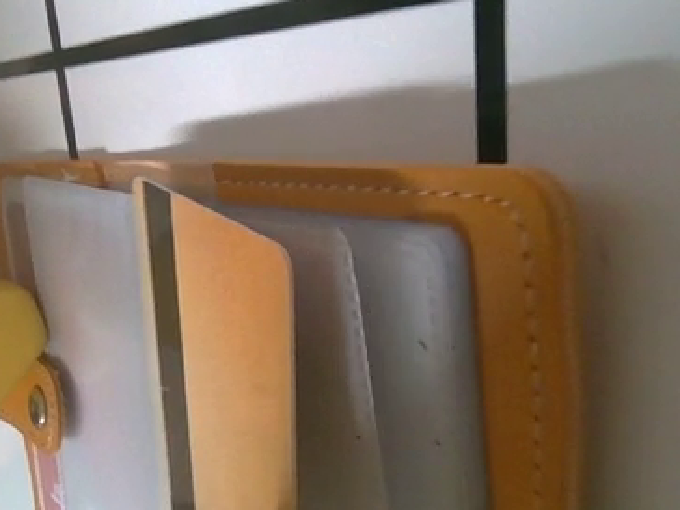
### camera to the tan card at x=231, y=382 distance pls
10.6 cm.

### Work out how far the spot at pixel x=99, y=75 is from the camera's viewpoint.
13.9 cm.

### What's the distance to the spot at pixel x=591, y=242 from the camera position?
8.2 cm.

